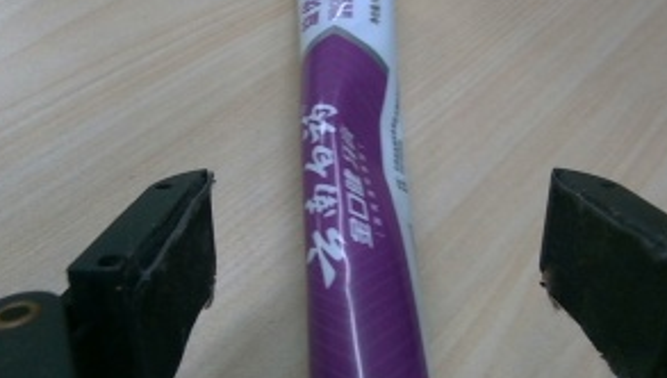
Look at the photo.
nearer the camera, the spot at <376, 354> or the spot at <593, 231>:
The spot at <593, 231>.
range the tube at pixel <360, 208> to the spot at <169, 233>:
6.0 cm.
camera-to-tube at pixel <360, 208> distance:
13.0 cm.
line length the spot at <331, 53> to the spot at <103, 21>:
9.1 cm.
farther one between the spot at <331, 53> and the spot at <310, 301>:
The spot at <331, 53>.
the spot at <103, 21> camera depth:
18.2 cm.
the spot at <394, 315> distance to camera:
11.7 cm.
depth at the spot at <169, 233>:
7.9 cm.
